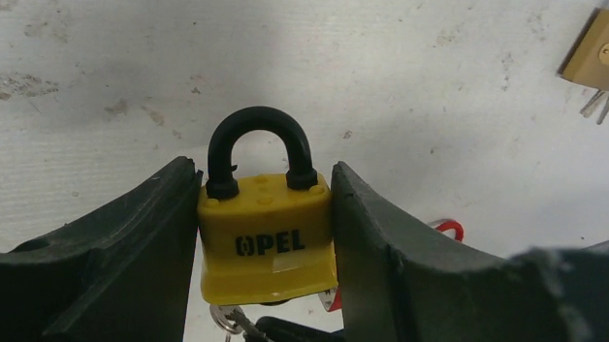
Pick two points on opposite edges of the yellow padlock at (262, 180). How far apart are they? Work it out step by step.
True size ~ 6.3 cm
Edge pixels: (258, 106), (270, 303)
Apparent size = sqrt((270 - 258)**2 + (303 - 106)**2) = 197 px
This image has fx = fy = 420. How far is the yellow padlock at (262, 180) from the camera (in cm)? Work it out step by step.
Depth = focal length * true size / apparent size = 420 * 6.3 / 197 = 13.4 cm
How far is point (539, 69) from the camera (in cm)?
28.4
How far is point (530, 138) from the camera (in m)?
0.325
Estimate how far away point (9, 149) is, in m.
0.161
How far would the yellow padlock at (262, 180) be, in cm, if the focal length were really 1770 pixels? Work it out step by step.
Depth = focal length * true size / apparent size = 1770 * 6.3 / 197 = 56.6 cm
